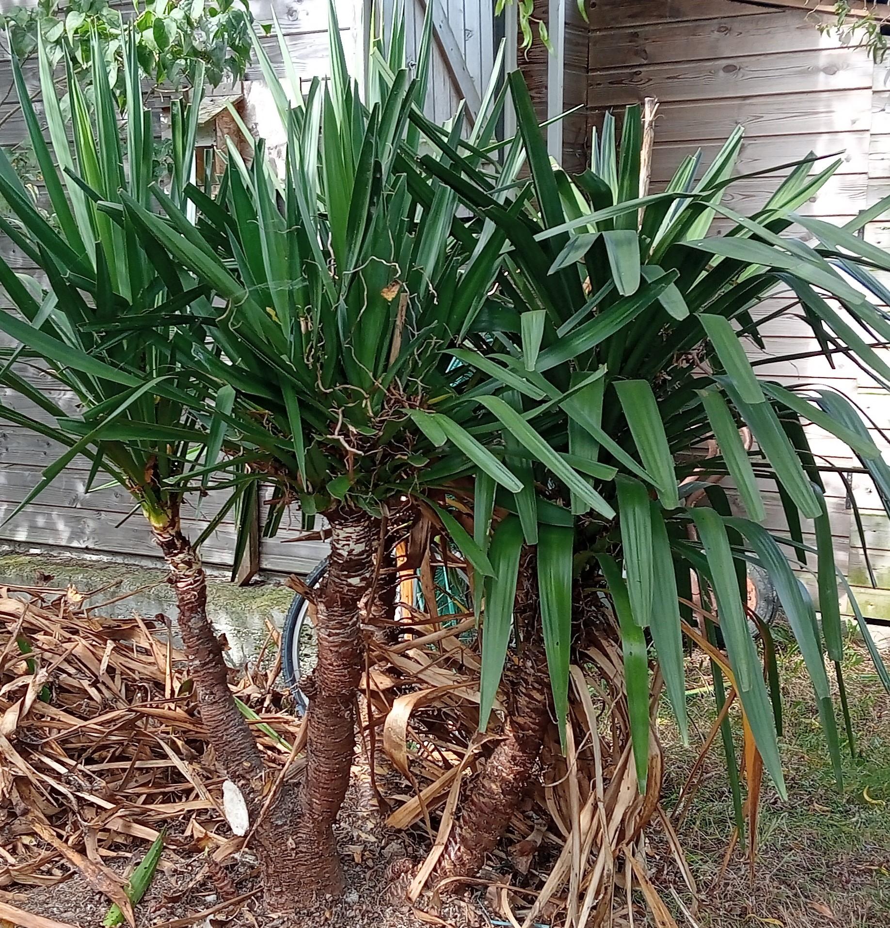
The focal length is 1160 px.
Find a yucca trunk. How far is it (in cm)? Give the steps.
Position in the image: (230, 723)
Endpoints: (163, 525), (292, 909)
Size in pixels = √((292 − 163)² + (909 − 525)²) = 405 px
Actual size ≈ 82.5 cm
Depth = focal length × actual size ÷ size in pixels = 1160 × 82.5 ÷ 405 = 236.3 cm
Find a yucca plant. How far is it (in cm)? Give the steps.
Position in the image: (338, 357)
Endpoints: (331, 890), (338, 32)
Size in pixels = √((338 − 331)² + (890 − 32)²) = 858 px
Actual size ≈ 147.4 cm
Depth = focal length × actual size ÷ size in pixels = 1160 × 147.4 ÷ 858 = 199.3 cm
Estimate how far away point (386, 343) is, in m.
1.960
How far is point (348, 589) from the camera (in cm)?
212.2
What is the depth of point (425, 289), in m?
2.031
